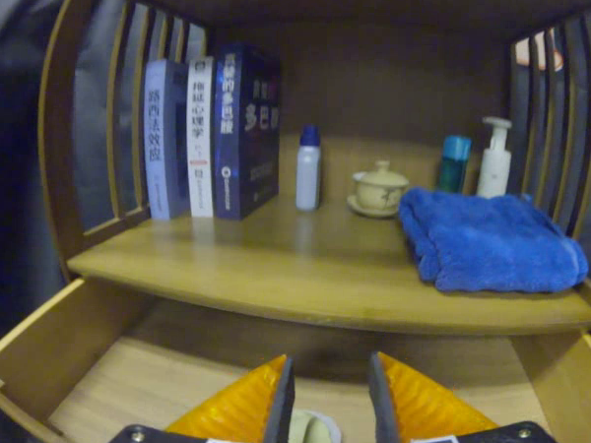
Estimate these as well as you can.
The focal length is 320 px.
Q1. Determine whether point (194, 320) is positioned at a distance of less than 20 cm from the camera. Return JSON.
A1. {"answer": false}

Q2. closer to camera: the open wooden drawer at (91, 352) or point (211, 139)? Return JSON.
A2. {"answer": "open wooden drawer at (91, 352)"}

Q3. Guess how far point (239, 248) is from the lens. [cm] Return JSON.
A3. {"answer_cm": 34.0}

